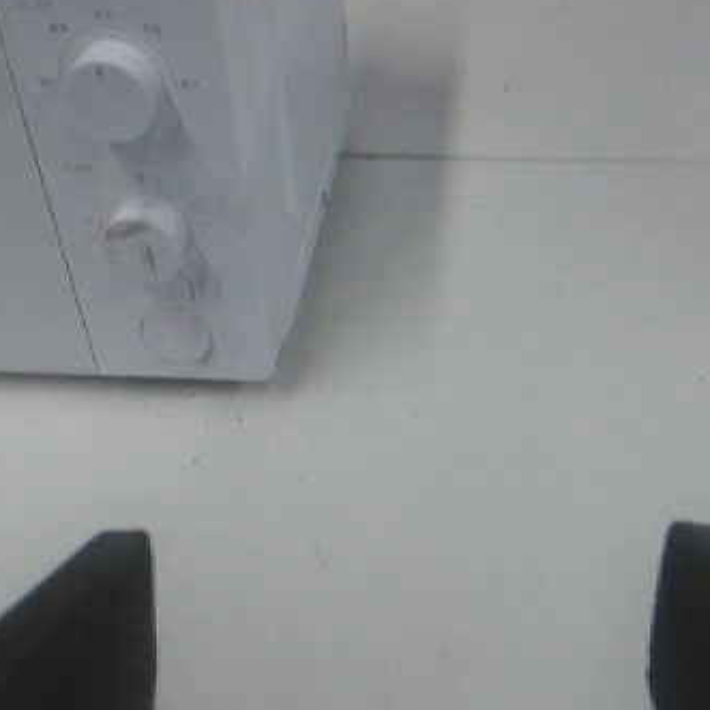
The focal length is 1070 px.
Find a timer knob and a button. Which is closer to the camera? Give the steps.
Timer knob: at (112, 78), depth ~ 42.8 cm
Button: at (174, 333), depth ~ 53.5 cm
Compare the depths: 42.8 < 53.5
Closer: timer knob
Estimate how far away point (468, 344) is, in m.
0.587
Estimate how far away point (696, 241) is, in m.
0.652
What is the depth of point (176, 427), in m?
0.546
